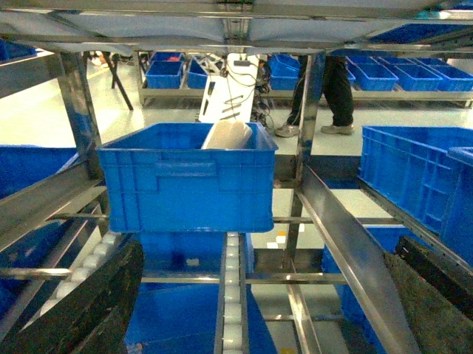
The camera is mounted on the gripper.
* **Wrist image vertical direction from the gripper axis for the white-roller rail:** Down.
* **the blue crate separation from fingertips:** 17.5 inches.
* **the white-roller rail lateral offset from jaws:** Left: 0.9 inches.
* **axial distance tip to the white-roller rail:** 8.5 inches.
